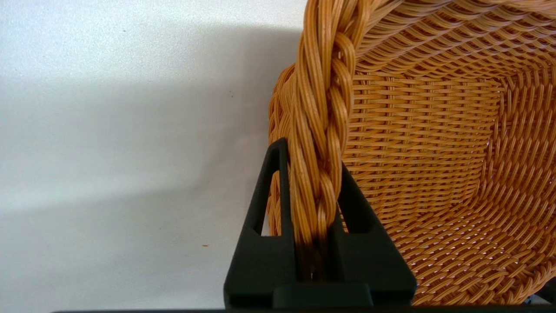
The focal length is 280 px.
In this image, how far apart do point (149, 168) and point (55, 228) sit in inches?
1.86

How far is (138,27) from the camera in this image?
121 mm

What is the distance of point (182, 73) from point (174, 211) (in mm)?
72

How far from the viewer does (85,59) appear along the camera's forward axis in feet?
0.376

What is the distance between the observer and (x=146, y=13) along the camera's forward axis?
0.395 feet

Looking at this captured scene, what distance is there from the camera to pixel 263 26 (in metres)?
0.148

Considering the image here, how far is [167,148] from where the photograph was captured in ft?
0.462

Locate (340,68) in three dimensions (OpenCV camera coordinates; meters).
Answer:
(0.016, -0.025, 0.076)

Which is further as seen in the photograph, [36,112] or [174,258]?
[174,258]

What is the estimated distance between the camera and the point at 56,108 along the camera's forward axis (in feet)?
0.376

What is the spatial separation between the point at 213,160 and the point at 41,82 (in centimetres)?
7.9

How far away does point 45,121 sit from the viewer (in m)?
0.114

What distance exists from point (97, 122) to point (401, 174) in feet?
0.583

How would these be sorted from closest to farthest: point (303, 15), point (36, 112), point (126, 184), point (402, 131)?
point (36, 112), point (126, 184), point (303, 15), point (402, 131)

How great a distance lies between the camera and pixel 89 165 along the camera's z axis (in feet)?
0.412

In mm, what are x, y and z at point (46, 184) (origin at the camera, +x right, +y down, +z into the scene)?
(-102, 10, 120)

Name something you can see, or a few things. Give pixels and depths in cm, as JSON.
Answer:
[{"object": "basket", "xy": [322, 108], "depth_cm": 7.6}]

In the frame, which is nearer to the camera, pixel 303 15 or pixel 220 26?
pixel 220 26
